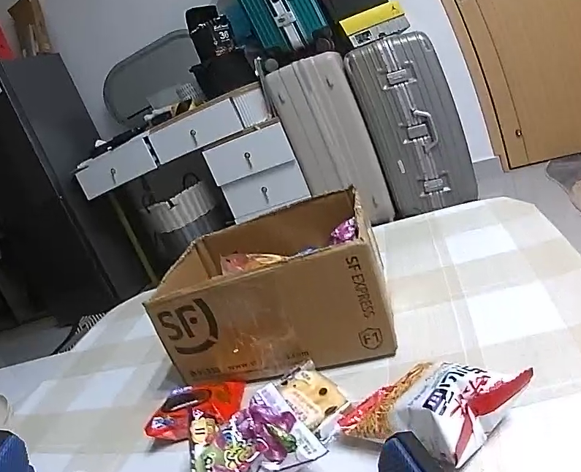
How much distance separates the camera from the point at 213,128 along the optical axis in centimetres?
189.2

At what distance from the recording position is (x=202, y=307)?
1.262ft

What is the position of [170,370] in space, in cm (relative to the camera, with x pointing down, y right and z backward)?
(15.1, -13.3, -47.5)

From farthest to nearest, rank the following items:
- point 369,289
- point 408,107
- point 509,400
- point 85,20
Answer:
point 85,20 → point 408,107 → point 369,289 → point 509,400

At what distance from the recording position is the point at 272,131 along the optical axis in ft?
6.106

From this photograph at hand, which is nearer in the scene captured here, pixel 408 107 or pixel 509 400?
pixel 509 400

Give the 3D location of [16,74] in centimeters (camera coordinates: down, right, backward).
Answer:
(-93.3, -138.4, -196.7)

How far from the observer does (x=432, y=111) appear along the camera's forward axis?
1.688 m

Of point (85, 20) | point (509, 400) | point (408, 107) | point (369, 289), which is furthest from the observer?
point (85, 20)

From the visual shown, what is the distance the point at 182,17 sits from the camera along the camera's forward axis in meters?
2.166

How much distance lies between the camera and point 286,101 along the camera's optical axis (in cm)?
179.9

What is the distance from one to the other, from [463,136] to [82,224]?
185.6 centimetres

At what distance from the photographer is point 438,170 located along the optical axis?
1770 millimetres

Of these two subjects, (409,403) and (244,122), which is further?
(244,122)

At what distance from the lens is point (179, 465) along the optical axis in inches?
12.73

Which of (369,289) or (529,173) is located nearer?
(369,289)

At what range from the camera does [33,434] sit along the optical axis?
0.429 meters

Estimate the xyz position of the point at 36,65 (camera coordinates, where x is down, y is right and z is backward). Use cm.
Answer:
(-103.0, -134.7, -211.3)

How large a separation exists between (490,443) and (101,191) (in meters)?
2.113

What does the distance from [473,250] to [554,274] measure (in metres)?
0.119

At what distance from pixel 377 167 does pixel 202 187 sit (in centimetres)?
81.8

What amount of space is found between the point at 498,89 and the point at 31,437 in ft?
7.820

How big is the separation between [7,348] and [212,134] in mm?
1887
